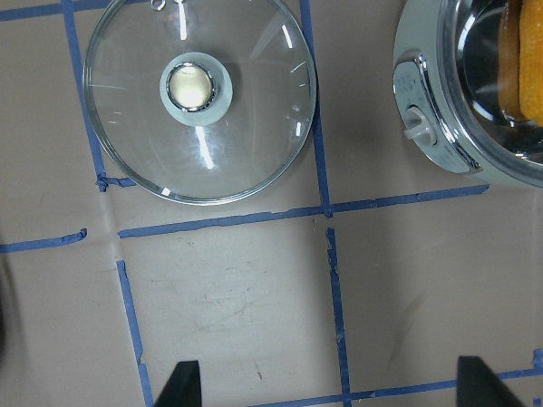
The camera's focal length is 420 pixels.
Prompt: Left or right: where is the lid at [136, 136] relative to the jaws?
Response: left

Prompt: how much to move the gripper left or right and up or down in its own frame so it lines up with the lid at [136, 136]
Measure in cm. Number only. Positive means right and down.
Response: -17.8, -11.4

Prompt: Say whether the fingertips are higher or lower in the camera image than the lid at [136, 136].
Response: lower

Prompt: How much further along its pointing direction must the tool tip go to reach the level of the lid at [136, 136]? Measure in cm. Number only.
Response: 29.8

